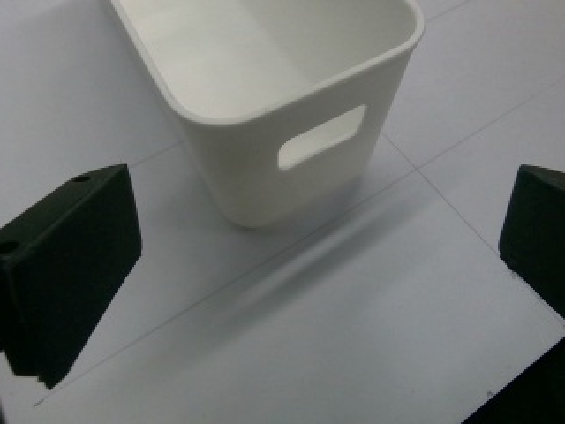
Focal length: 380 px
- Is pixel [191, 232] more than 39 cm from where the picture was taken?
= No.
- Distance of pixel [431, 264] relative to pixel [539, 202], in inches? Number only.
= 4.8
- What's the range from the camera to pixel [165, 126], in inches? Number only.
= 9.3
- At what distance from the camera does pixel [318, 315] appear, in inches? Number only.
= 7.1
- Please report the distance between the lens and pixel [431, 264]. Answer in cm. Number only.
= 18.9
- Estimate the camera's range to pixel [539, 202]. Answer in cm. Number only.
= 7.2
